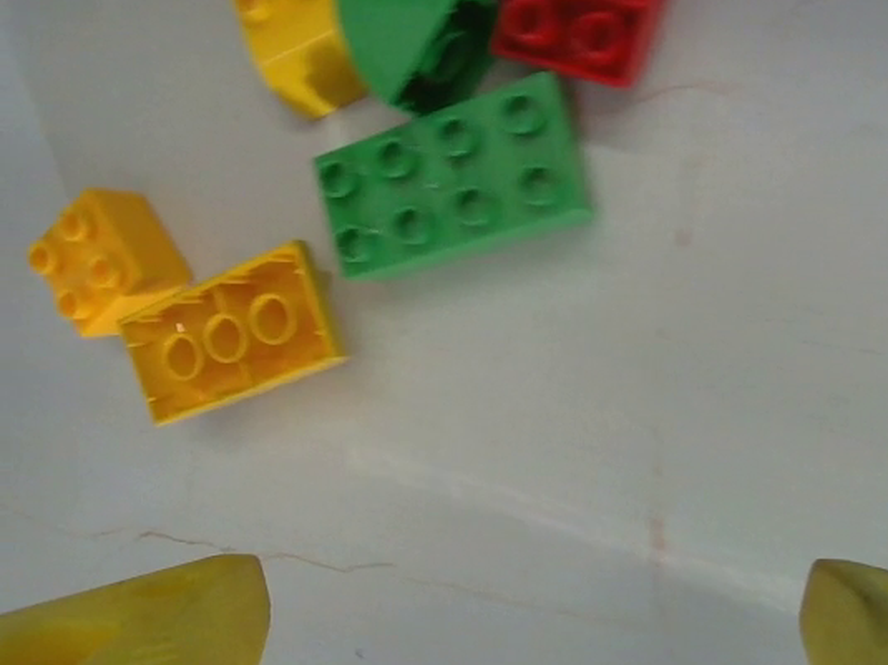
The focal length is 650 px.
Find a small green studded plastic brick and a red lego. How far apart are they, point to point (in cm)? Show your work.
Small green studded plastic brick: at (477, 174), depth ~ 14.8 cm
Red lego: at (576, 17), depth ~ 13.8 cm
Difference in the image plane ~ 3.8 cm
Depth difference = 14.8 - 13.8 = 1.0 cm
Total distance = sqrt(difference in the image plane**2 + depth difference**2) = sqrt(3.8**2 + 1.0**2) = 3.9 cm
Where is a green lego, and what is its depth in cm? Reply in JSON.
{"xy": [415, 15], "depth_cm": 13.6}
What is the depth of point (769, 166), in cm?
14.8
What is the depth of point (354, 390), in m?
0.19
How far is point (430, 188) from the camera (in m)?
0.15
